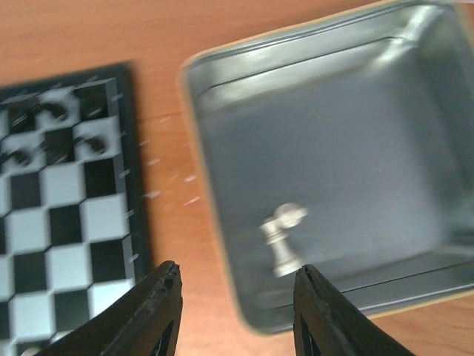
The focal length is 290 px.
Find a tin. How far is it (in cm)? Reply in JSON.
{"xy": [355, 134], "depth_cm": 22.5}
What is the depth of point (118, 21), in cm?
26.1
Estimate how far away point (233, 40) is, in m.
0.248
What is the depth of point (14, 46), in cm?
26.7
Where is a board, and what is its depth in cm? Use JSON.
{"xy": [59, 207], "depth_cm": 22.6}
